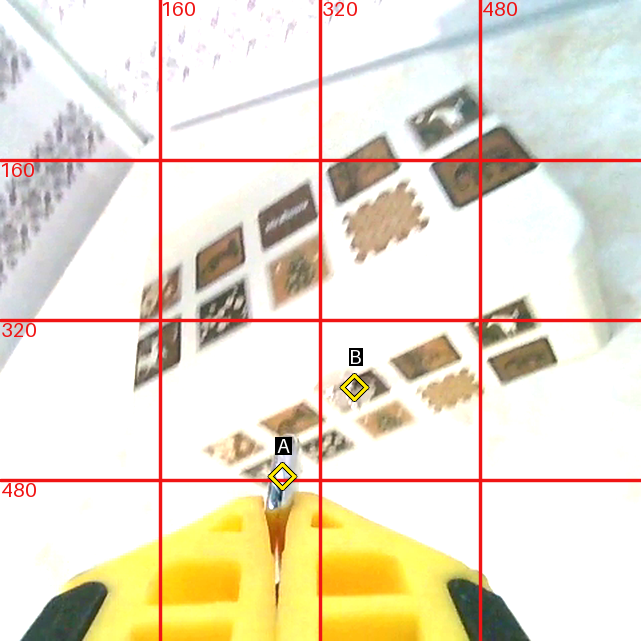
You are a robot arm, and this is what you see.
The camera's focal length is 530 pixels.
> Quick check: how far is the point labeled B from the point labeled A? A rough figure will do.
around 17 centimeters
